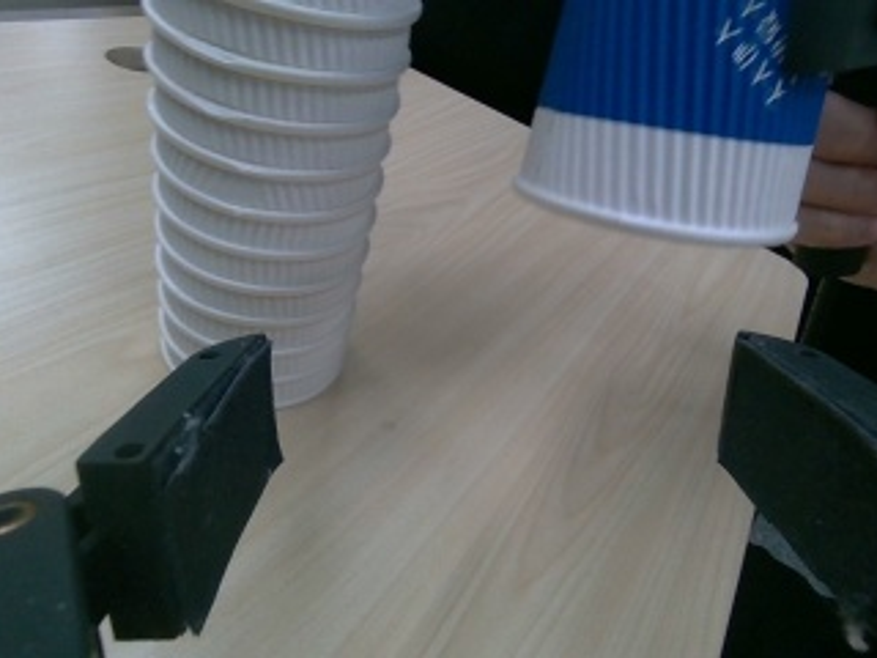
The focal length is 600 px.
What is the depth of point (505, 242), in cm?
39.9
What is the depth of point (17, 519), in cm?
6.2
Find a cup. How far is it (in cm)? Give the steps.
Pixel: (672, 130)
Endpoints: (546, 80), (811, 137)
Size in the image = √((811 - 546)² + (137 - 80)²) = 271 px
Real size ≈ 6.3 cm
Depth = focal length × real size / size in the image = 600 × 6.3 / 271 = 13.9 cm
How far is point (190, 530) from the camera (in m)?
0.070
